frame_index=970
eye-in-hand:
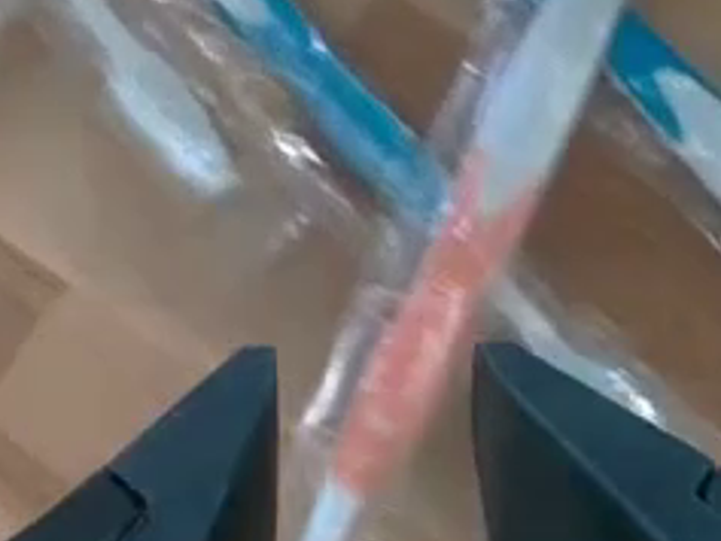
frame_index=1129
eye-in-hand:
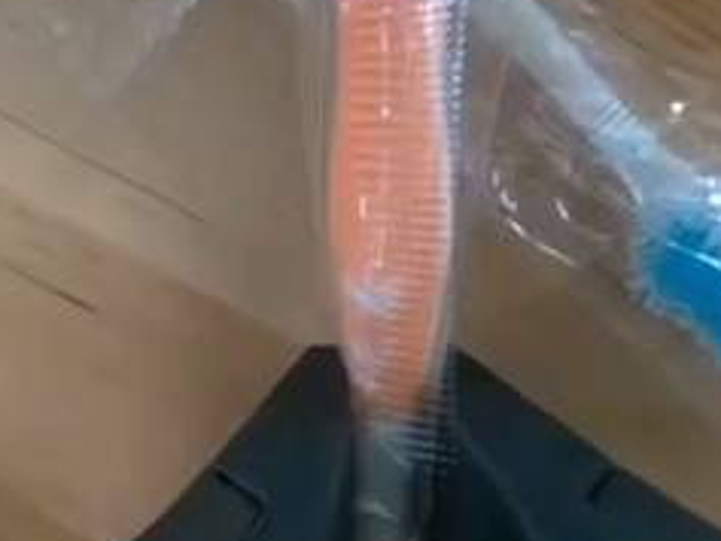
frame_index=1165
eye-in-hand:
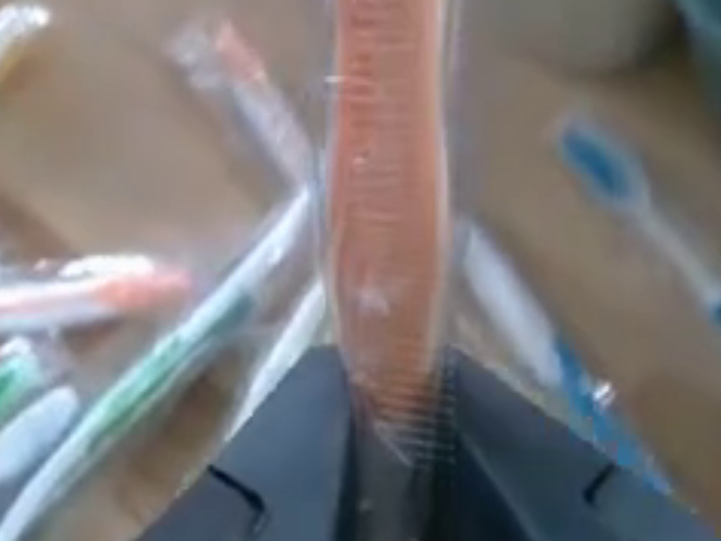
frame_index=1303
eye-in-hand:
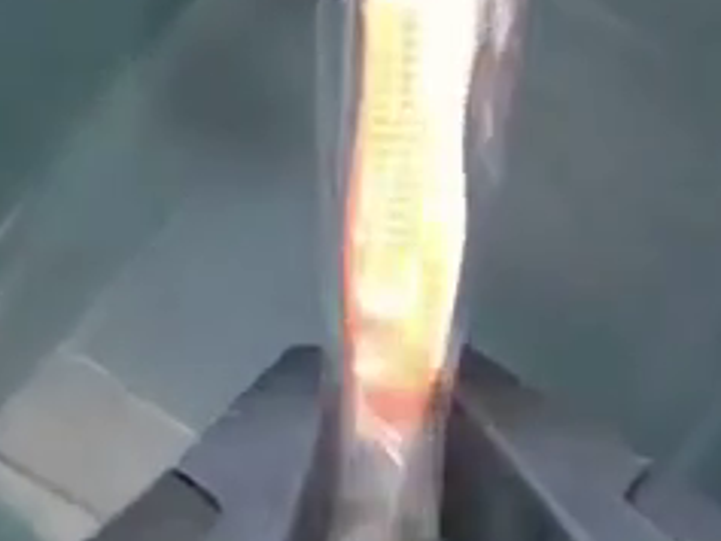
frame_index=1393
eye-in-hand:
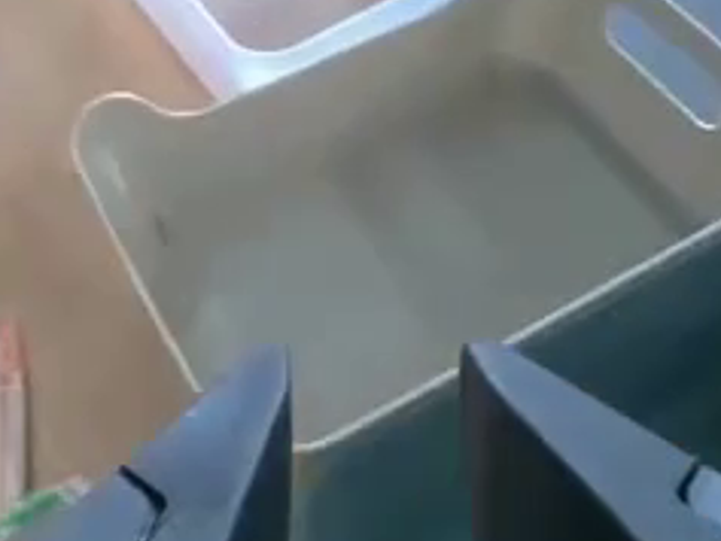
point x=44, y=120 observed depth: 0.40 m
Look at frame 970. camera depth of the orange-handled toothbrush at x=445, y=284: 0.17 m
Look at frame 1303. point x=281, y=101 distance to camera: 0.17 m
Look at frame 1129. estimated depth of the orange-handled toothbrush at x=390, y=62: 0.09 m
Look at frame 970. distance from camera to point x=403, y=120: 0.18 m
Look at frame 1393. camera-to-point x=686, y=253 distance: 0.27 m
